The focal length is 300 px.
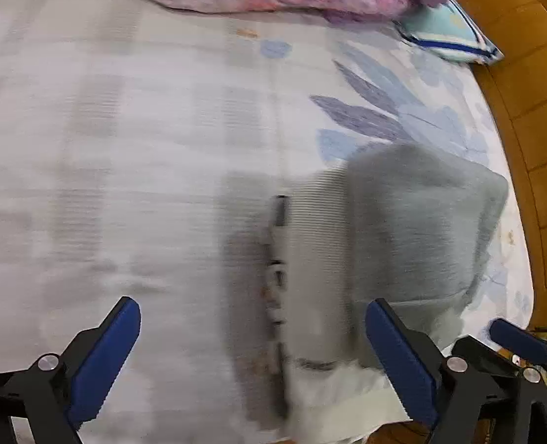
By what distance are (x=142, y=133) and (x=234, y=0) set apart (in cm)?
32.7

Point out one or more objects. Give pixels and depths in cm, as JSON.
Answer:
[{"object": "bed sheet", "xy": [104, 171], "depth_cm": 34.8}, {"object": "teal pillow", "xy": [449, 33], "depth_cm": 68.9}]

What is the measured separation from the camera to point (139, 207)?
357mm

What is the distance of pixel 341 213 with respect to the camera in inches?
10.91

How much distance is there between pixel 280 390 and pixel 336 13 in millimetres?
786

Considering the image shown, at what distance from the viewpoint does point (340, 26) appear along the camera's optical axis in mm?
601

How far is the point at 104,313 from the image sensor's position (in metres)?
0.312

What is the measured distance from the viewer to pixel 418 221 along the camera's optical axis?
0.218 meters

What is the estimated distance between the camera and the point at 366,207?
0.246 meters

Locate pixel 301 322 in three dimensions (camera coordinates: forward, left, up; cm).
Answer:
(28.9, -2.9, -10.0)

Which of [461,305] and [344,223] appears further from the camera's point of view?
[461,305]

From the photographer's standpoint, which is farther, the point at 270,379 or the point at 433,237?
the point at 270,379

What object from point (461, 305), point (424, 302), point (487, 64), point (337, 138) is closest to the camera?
point (424, 302)

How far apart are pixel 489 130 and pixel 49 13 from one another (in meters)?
1.170

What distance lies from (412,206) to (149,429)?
39.4 cm

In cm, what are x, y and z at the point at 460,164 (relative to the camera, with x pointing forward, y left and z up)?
(23.5, -17.2, 5.2)

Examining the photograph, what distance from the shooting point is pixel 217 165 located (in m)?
0.410

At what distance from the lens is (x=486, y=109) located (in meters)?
0.765
